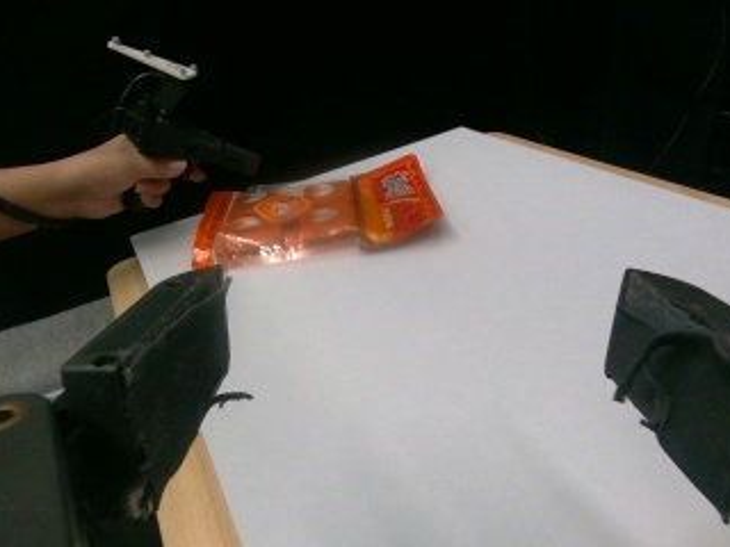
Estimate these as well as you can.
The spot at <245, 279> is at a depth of 48 centimeters.
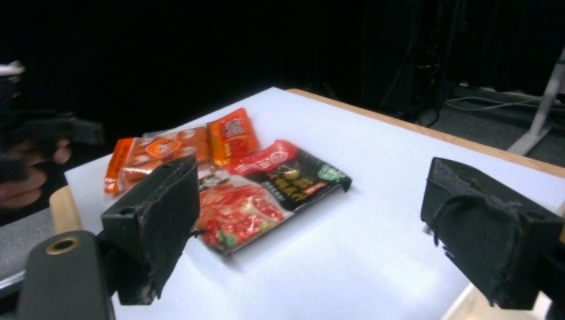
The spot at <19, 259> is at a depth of 123 centimeters.
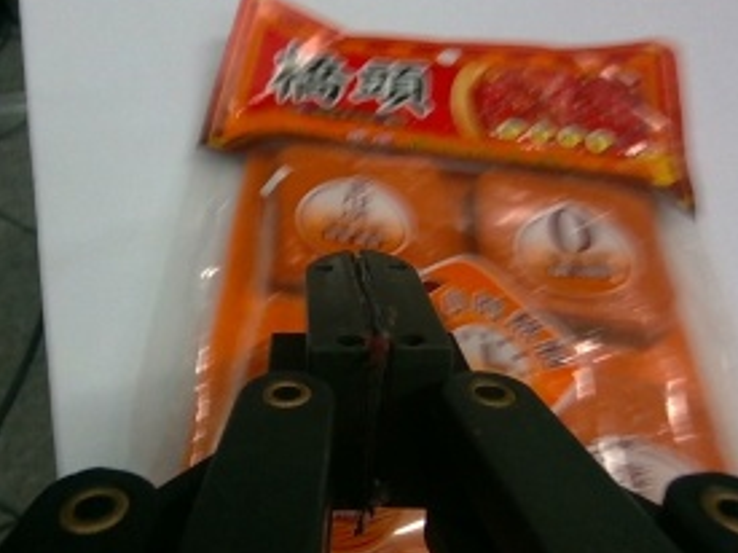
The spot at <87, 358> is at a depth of 16 centimeters.
